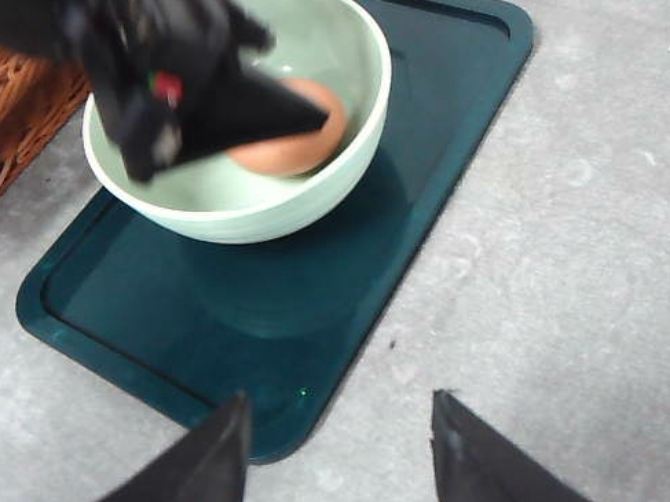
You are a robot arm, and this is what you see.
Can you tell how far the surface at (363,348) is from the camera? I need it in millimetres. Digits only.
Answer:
262
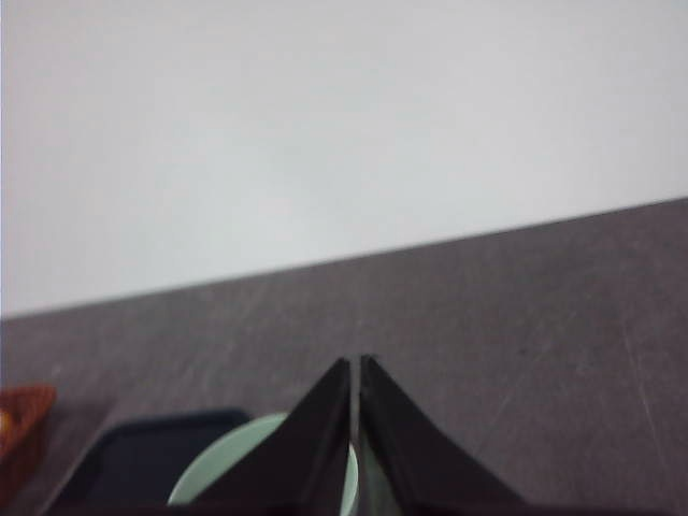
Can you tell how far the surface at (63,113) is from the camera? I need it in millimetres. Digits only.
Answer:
707
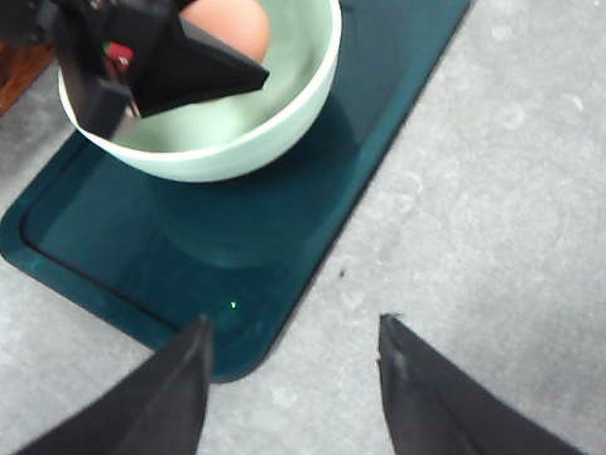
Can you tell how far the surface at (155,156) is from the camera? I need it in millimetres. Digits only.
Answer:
232
